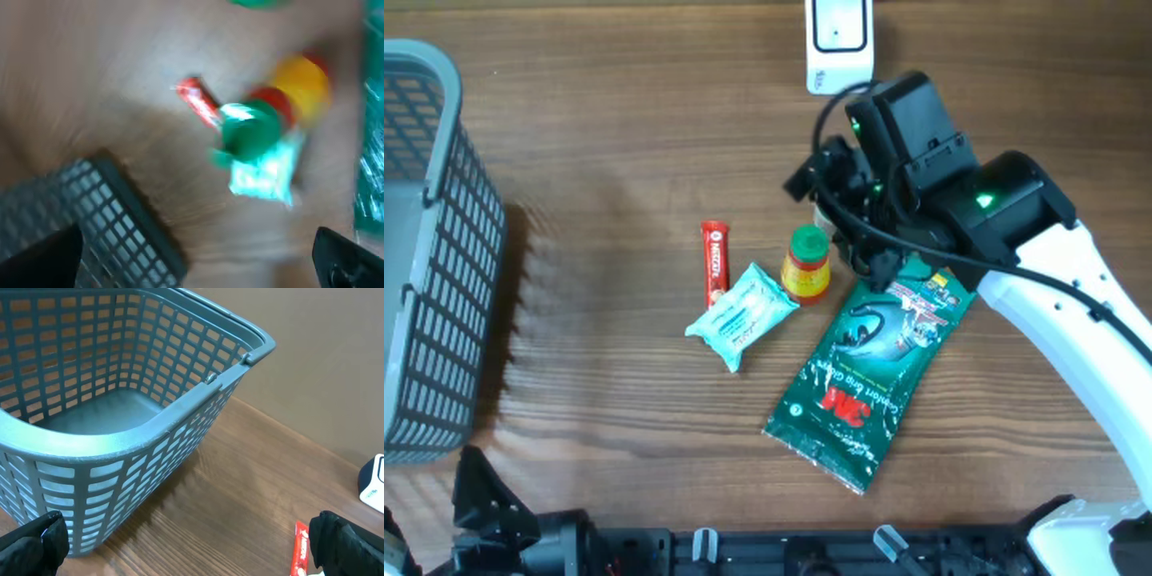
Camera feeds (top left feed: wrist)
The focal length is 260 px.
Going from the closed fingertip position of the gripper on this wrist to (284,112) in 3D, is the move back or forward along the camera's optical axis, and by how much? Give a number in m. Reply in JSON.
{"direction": "forward", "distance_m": 0.100}

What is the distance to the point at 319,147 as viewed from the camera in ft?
0.942

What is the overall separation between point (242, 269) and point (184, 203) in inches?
6.00

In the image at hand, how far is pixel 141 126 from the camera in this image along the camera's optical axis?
438mm

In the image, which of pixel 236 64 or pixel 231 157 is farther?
pixel 236 64

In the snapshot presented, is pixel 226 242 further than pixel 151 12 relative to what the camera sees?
Yes

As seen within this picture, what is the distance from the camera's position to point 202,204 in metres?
0.437

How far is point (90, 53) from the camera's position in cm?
43.4

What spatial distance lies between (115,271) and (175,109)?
0.952ft

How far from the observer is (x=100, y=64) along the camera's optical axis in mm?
432

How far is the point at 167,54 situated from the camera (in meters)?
0.349

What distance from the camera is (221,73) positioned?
1.035ft

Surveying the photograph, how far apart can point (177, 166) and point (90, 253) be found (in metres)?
0.200

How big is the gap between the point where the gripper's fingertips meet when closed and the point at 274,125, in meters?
0.121

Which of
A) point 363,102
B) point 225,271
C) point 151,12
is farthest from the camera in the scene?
point 225,271

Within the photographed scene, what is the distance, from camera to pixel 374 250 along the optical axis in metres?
0.301

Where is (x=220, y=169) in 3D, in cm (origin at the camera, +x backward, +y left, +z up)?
(-38.1, -4.2, -3.7)

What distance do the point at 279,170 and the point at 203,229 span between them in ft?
0.749

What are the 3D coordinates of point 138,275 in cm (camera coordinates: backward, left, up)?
(-45.9, 9.4, -23.3)

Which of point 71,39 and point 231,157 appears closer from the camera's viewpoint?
point 231,157

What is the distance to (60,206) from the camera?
1.408ft

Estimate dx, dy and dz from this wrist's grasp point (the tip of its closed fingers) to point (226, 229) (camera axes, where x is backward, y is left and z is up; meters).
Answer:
(-0.335, -0.056, -0.108)

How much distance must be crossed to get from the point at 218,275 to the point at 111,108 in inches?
14.74

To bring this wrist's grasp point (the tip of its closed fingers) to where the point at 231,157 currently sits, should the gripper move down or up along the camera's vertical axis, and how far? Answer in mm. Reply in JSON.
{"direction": "up", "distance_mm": 24}

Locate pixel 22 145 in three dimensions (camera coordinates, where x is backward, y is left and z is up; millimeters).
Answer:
(-768, 500, -3)

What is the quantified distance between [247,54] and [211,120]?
94 mm

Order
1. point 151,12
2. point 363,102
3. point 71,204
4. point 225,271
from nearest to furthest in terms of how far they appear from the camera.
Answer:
point 363,102
point 151,12
point 71,204
point 225,271
